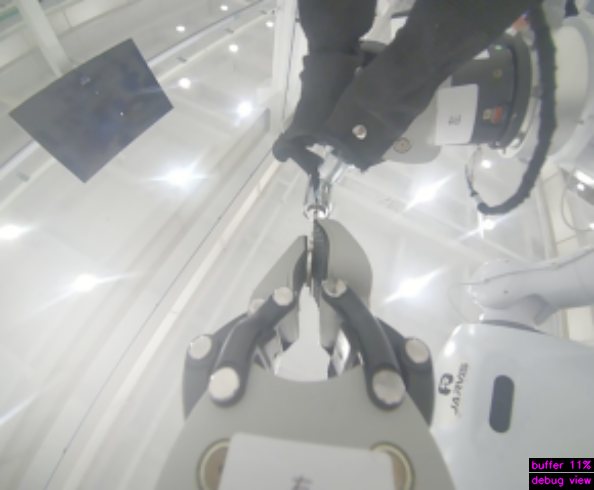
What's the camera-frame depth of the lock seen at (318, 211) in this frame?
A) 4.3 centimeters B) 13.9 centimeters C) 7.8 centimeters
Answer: B)
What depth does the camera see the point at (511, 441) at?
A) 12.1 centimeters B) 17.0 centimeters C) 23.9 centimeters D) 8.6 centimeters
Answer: C)
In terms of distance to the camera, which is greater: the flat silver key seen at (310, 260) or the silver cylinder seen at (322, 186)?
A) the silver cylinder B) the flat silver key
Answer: A)
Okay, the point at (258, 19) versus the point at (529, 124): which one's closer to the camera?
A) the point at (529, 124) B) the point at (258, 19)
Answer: A)
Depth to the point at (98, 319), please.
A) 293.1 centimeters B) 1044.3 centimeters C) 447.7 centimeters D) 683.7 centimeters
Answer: A)
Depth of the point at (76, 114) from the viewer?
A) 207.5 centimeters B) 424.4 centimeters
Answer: A)
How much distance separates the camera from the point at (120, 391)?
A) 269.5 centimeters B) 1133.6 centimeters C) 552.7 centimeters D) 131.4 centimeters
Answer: A)
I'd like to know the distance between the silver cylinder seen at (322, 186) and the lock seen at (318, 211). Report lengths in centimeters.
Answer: 1.7 centimeters.
